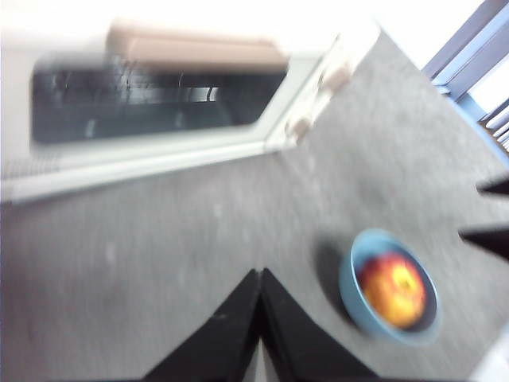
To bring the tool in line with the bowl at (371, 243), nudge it right.
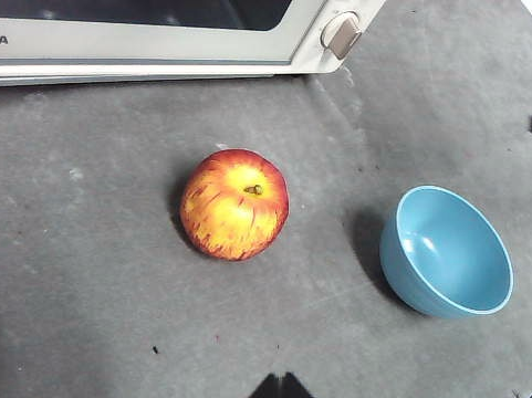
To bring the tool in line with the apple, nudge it left.
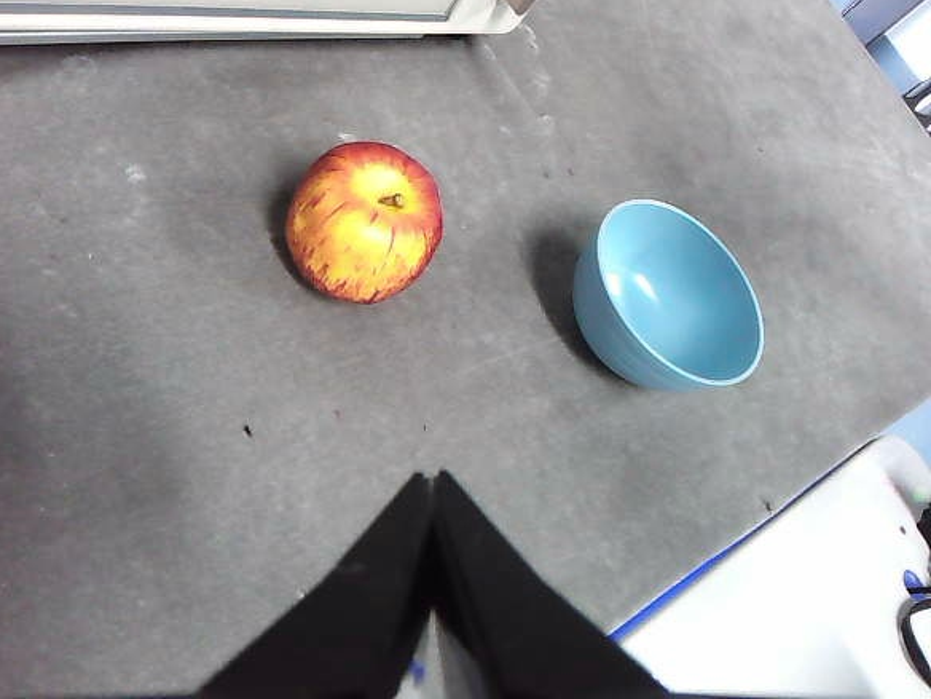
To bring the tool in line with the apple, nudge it left.
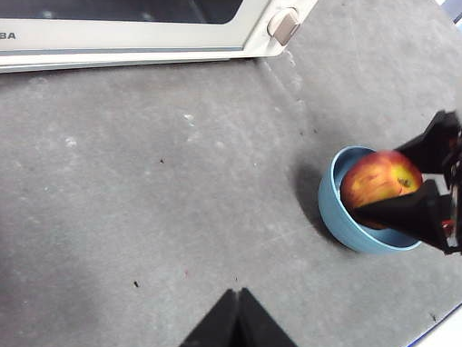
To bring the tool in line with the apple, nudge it right.
